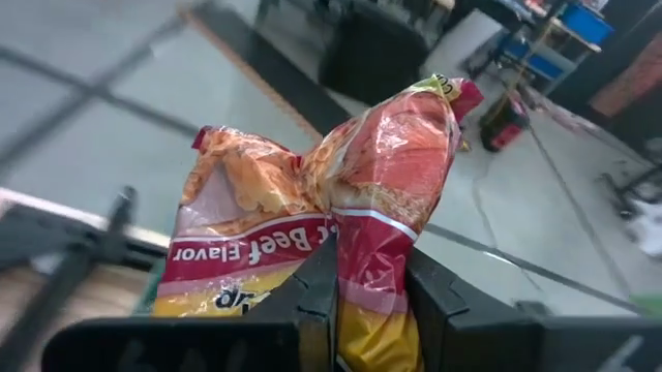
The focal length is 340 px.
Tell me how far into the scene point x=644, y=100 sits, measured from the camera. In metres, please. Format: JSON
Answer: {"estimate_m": 4.38}
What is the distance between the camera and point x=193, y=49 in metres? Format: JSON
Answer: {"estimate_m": 2.07}
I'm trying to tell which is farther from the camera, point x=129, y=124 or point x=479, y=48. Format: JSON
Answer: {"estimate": "point x=479, y=48"}
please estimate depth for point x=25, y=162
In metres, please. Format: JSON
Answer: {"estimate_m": 1.18}
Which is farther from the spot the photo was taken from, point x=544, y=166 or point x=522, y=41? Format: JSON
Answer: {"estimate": "point x=544, y=166"}
